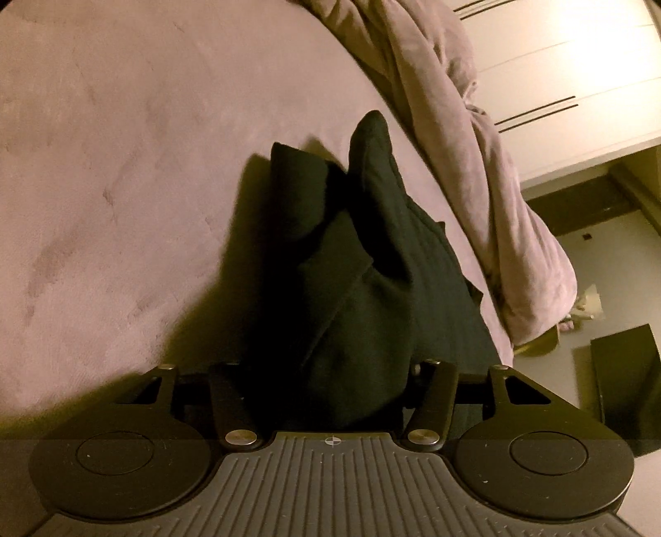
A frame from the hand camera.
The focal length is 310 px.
Point (338, 159) appears at a camera distance of 298 mm.
The depth at point (409, 71) is 449 mm.
For point (562, 424) versus point (504, 377), closer to the camera is point (562, 424).
From the viewpoint of this photo, point (222, 510) is 39 mm away.
Taking depth into account, point (229, 425) and point (338, 159) are 281 mm apart.
When point (229, 425) and point (367, 35) are compared by distance to the camera, the closer is point (229, 425).
A string stretched from point (222, 510) to point (562, 424) would measure 77 mm.
